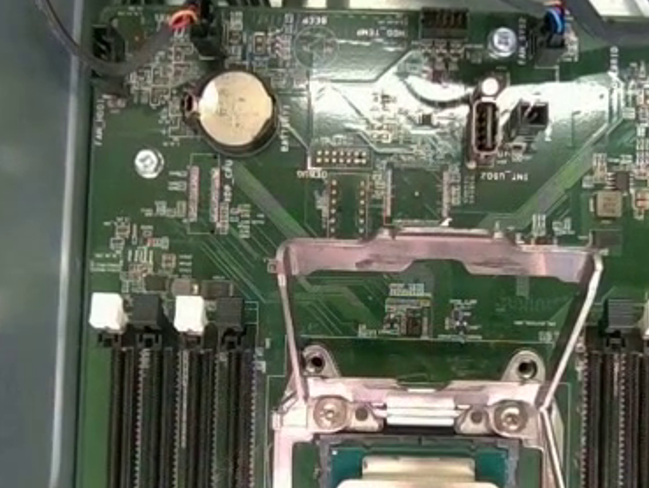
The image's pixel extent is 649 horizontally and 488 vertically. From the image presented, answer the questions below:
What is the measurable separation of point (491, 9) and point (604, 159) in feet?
0.176

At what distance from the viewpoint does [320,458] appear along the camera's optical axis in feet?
0.583

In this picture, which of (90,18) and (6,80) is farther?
(90,18)

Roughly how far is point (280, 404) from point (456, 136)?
8.5 cm

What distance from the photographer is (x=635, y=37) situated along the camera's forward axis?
176 millimetres

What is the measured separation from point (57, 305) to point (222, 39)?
0.082 metres

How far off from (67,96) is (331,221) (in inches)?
2.95

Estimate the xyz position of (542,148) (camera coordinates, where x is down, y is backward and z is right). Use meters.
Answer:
(-0.025, -0.185, 0.059)

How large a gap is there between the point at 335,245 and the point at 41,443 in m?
0.087

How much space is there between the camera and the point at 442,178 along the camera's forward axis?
0.187 meters

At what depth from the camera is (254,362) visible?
7.23 inches

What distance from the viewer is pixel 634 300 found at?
0.587 feet

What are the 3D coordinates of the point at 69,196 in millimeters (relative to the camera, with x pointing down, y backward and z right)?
(-12, -187, -66)

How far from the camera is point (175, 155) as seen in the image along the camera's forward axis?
19.3 centimetres

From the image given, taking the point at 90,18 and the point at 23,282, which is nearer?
the point at 23,282

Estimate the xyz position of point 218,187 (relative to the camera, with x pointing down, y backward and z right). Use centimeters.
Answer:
(-1.5, -19.1, -2.8)

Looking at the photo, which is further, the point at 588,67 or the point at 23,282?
the point at 588,67

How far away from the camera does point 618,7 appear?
20.1 cm

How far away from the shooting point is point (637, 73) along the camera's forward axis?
18.5 cm

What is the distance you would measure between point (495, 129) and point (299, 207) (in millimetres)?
55

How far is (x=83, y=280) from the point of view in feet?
0.626
